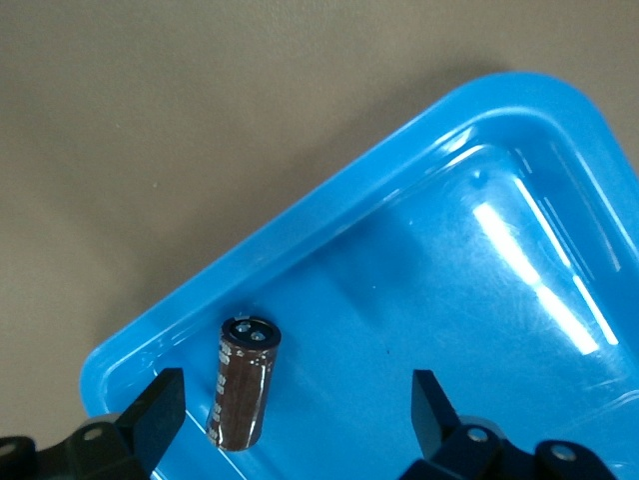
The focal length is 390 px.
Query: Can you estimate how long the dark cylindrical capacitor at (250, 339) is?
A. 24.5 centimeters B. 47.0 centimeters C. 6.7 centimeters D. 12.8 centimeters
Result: C
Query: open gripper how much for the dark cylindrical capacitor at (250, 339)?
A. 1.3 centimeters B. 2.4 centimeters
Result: B
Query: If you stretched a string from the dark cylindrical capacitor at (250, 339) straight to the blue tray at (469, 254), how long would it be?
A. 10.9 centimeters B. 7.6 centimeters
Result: A
